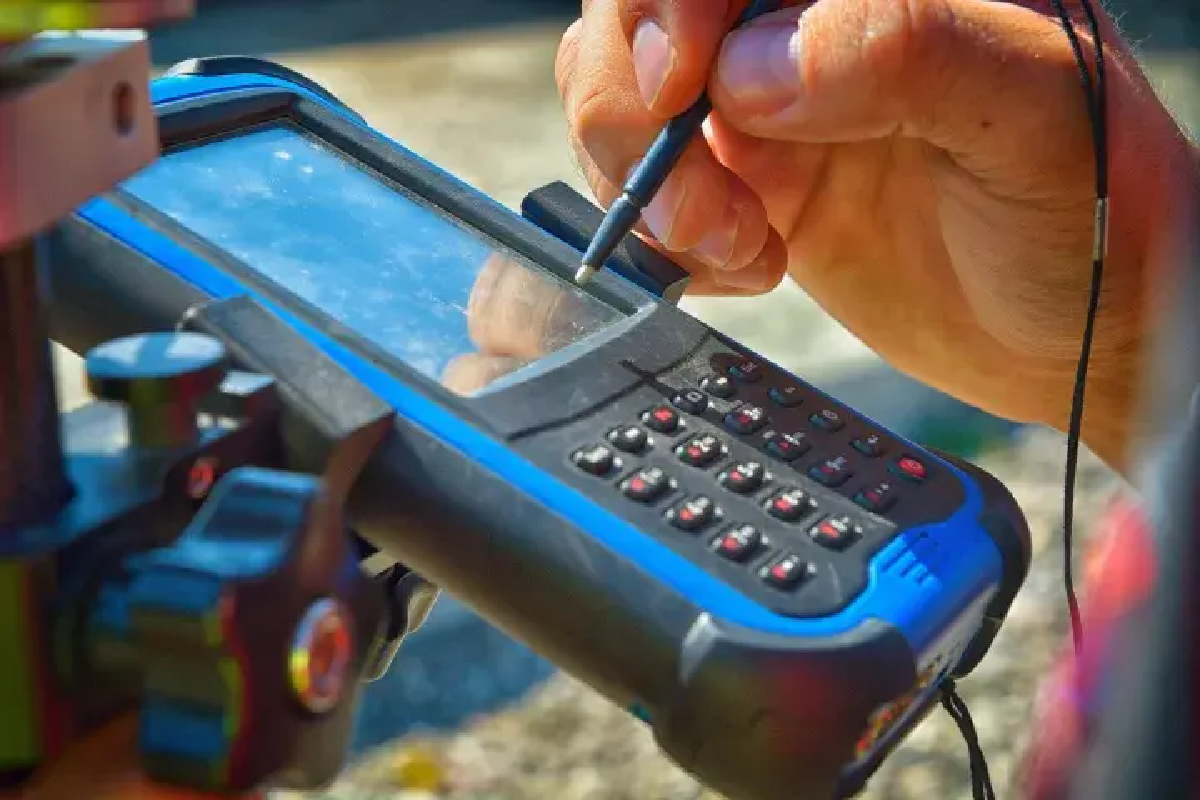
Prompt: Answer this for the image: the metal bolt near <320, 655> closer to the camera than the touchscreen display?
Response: yes

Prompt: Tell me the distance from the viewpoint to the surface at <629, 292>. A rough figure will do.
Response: approximately 40 cm

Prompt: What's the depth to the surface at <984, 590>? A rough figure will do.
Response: approximately 36 cm

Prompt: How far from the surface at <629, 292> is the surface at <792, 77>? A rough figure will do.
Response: approximately 5 cm

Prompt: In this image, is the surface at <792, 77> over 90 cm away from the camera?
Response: no

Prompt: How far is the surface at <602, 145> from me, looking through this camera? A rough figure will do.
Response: approximately 48 cm

